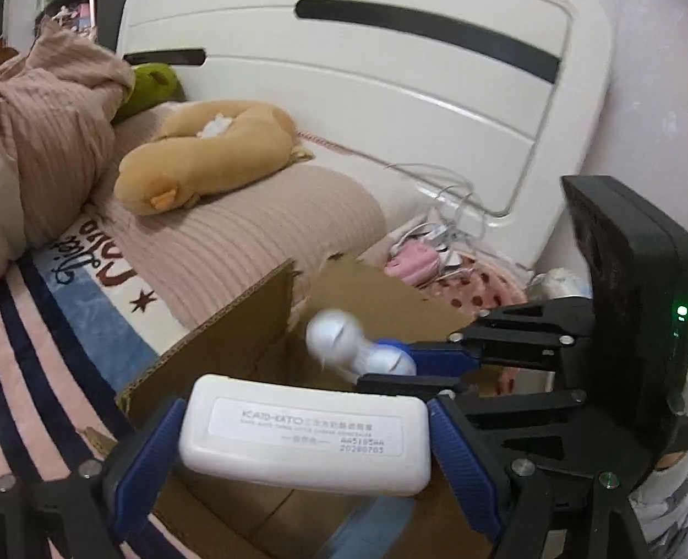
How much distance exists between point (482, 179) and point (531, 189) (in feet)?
0.29

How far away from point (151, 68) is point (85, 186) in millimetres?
397

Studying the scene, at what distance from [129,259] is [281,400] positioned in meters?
0.45

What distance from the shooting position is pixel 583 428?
100mm

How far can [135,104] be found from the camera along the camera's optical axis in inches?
22.46

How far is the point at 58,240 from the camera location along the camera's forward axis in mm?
442

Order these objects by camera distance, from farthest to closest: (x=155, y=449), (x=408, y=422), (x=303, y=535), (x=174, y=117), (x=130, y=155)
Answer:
(x=174, y=117) > (x=130, y=155) > (x=303, y=535) > (x=408, y=422) > (x=155, y=449)

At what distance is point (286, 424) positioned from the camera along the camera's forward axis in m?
0.10

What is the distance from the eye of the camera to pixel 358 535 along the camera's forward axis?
0.538 feet

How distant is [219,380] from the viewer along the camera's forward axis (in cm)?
10.6

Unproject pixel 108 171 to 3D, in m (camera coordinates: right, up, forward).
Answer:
(-0.415, 0.207, 0.480)

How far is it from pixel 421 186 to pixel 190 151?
39.3cm

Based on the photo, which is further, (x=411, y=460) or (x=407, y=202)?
(x=407, y=202)

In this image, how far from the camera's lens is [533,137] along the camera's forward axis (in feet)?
1.52

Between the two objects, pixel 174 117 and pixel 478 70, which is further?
pixel 174 117

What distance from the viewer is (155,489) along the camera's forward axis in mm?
70

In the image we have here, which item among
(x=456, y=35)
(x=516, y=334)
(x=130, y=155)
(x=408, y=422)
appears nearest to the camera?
(x=408, y=422)

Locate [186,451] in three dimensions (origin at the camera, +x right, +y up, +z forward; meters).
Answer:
(-0.048, -0.053, 0.087)

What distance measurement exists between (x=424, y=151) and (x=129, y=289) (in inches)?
20.86

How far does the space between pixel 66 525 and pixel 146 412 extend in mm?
104

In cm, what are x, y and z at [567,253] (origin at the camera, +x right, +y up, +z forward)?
(44.6, 6.0, 56.6)

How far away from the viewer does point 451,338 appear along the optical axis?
17.4cm

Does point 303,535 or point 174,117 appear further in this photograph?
point 174,117
